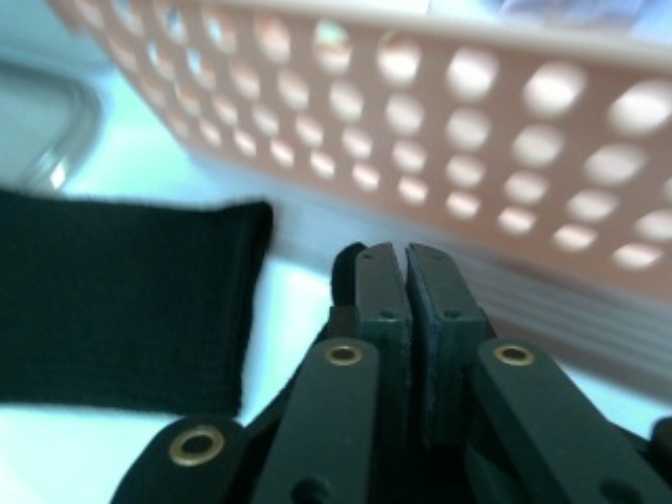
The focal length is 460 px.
For the log: distance between the pink plastic basket at [547, 127] and the point at [11, 372]?
A. 16.7 centimeters
B. 8.6 centimeters
C. 4.4 centimeters
D. 2.3 centimeters
A

Could you estimate how far the pink plastic basket at [547, 127] is from the camera?
A. 8.5 centimeters
B. 12.1 centimeters
A

distance from camera to the point at [662, 311]?
A. 18.8 centimeters
B. 12.0 centimeters
B

Please estimate how far the point at [181, 334] lies from the point at [662, 311].
A. 49.6 centimeters
B. 13.9 centimeters
C. 26.3 centimeters
D. 7.4 centimeters
B

